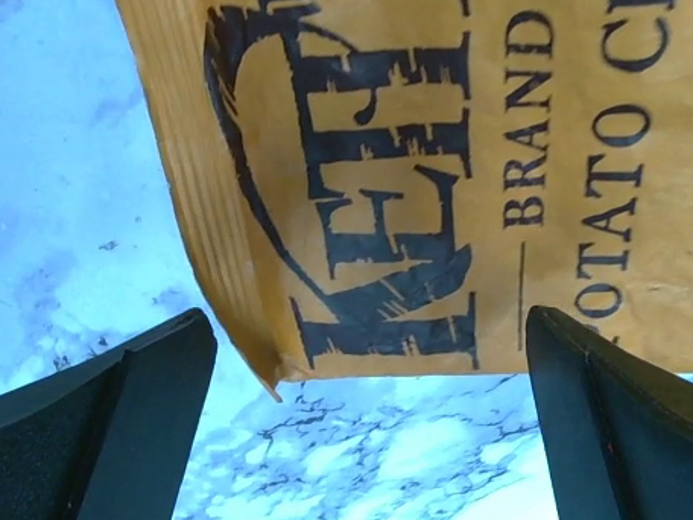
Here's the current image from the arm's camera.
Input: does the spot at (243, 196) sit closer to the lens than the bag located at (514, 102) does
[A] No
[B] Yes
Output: A
